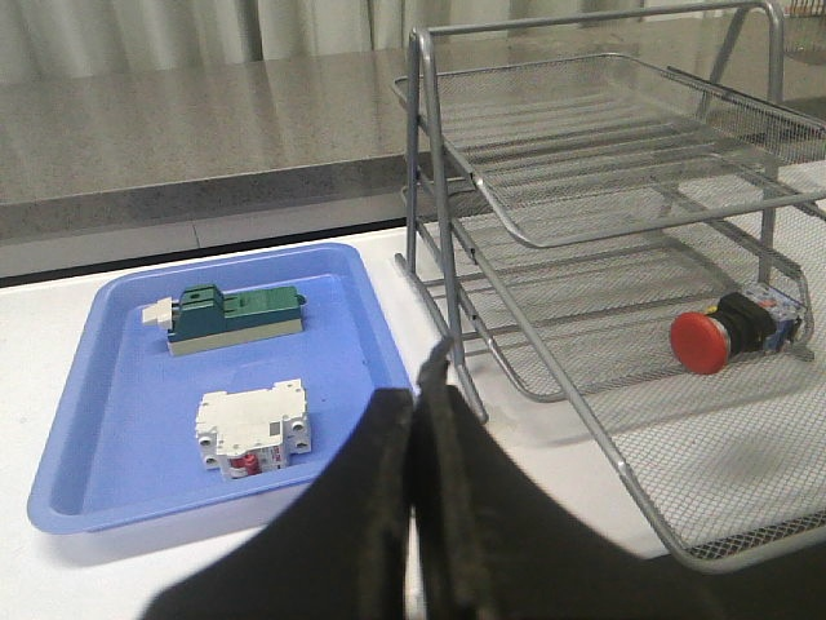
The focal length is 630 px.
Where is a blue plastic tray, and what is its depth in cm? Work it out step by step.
Location: (121, 457)
Opposite edges: (56, 416), (391, 339)
Apparent size = sqrt((391 - 56)**2 + (416 - 339)**2) = 344 px
True size ~ 26.0 cm
Depth = focal length * true size / apparent size = 630 * 26.0 / 344 = 47.6 cm
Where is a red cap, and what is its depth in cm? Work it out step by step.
Location: (698, 339)
Opposite edges: (675, 319), (722, 365)
Apparent size = sqrt((722 - 675)**2 + (365 - 319)**2) = 66 px
True size ~ 3.7 cm
Depth = focal length * true size / apparent size = 630 * 3.7 / 66 = 35.3 cm
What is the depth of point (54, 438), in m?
0.456
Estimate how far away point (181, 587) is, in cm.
6.2
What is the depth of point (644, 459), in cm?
44.5
